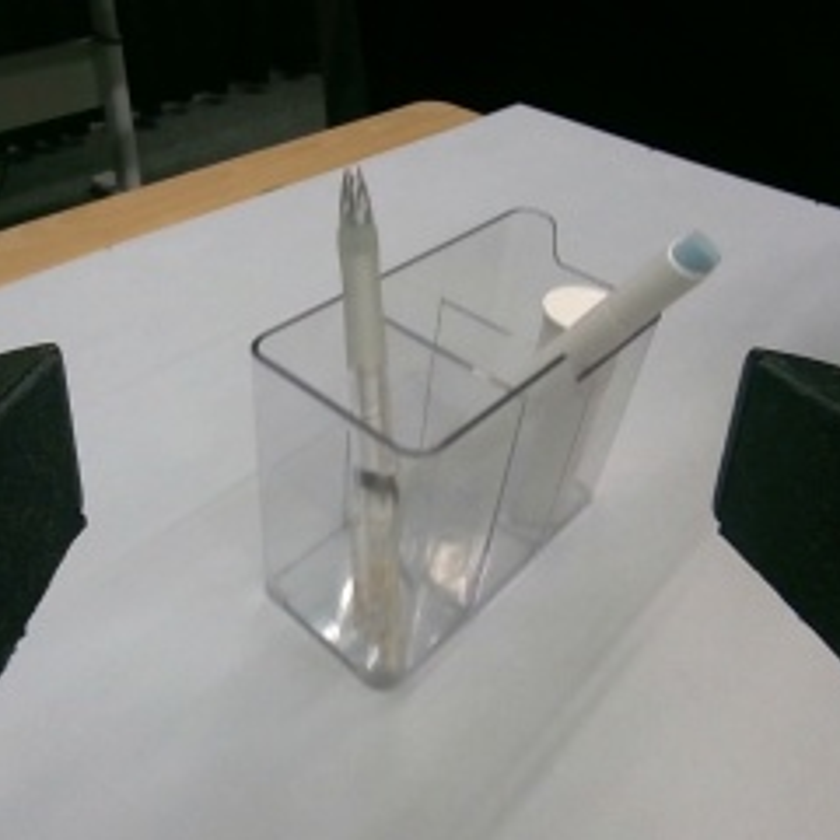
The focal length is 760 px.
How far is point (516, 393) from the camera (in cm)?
19.0
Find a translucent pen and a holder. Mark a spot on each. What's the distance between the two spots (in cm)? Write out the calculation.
Translucent pen: pixel (362, 316), depth ≈ 21.7 cm
Holder: pixel (477, 474), depth ≈ 19.8 cm
Offset across the image ≈ 5.3 cm
Depth offset = 21.7 - 19.8 = 1.9 cm
Straight-line distance = √(offset across the image² + depth offset²) = √(5.3² + 1.9²) = 5.6 cm
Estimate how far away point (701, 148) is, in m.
0.894
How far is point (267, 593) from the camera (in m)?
0.264
